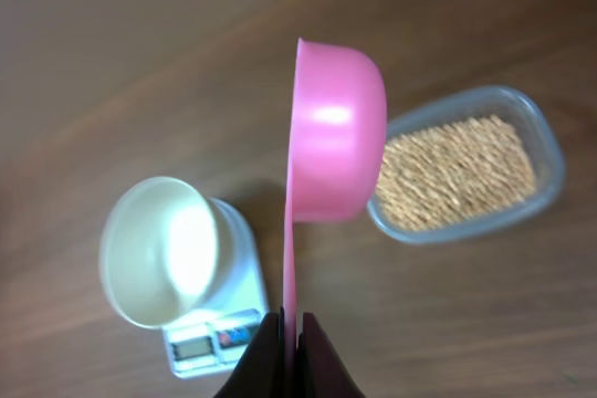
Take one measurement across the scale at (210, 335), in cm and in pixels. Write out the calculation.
Actual size ≈ 19.9 cm
Edge pixels: (195, 376), (248, 227)
Size in the image = √((248 - 195)² + (376 - 227)²) = 158 px
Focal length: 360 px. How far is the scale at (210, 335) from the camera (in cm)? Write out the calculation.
Distance = focal length × actual size / size in the image = 360 × 19.9 / 158 = 45.3 cm
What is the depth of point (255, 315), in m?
0.423
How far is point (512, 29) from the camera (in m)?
0.384
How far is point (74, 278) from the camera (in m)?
0.598
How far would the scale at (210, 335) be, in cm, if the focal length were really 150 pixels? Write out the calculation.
Distance = focal length × actual size / size in the image = 150 × 19.9 / 158 = 18.9 cm
